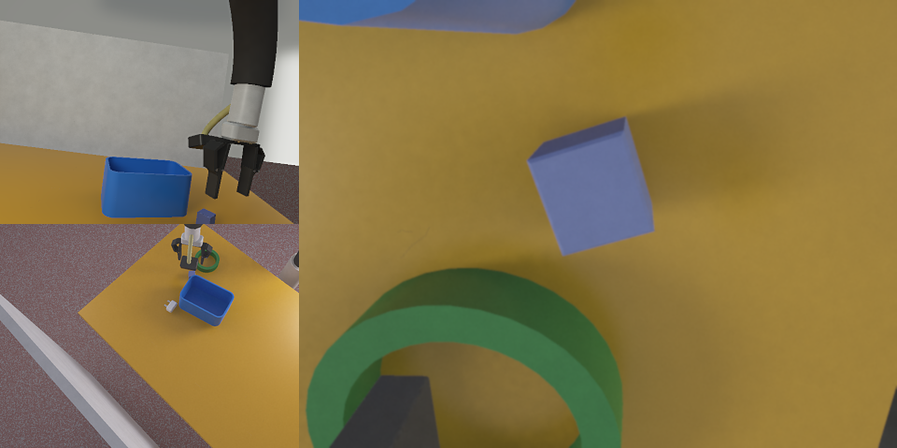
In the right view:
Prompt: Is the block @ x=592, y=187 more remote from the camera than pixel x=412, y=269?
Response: No.

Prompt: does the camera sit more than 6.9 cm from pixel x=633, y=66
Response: Yes.

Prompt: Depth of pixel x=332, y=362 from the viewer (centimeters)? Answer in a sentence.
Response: It's about 14.5 cm away.

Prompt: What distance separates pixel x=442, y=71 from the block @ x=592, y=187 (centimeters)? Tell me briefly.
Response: Looks like 5.7 cm.

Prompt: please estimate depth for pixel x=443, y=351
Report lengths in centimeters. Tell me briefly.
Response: 17.0 cm or so.

